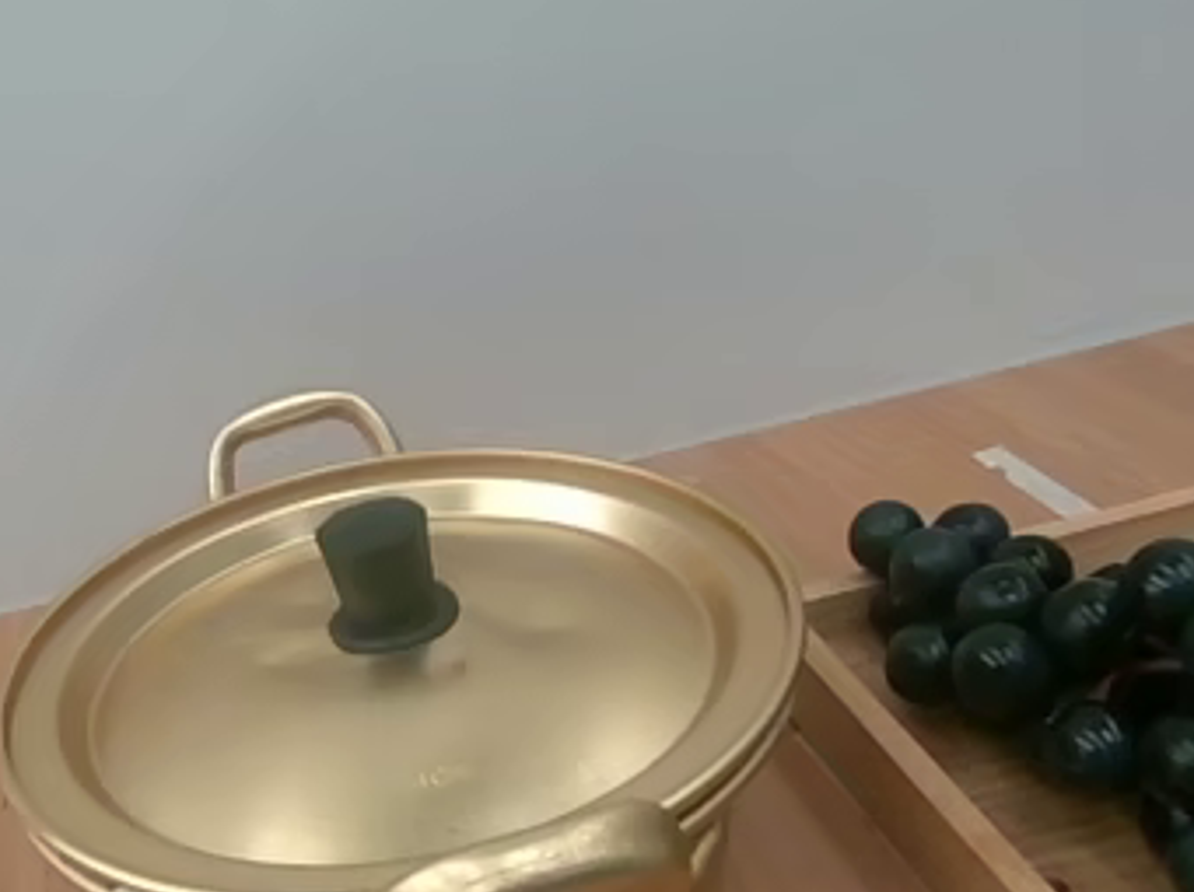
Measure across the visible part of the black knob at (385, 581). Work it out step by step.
Physical span: about 3.1 cm
Endpoints: (365, 501), (402, 650)
Span in pixels = sqrt((402 - 365)^2 + (650 - 501)^2) = 154 px
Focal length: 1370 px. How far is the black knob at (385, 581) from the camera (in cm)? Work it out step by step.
Distance = focal length * physical span / span in pixels = 1370 * 3.1 / 154 = 27.6 cm
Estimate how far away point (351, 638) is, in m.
0.283
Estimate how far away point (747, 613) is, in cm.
28.0
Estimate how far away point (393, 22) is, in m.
0.419
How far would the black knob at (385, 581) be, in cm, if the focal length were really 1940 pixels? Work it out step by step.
Distance = focal length * physical span / span in pixels = 1940 * 3.1 / 154 = 39.1 cm
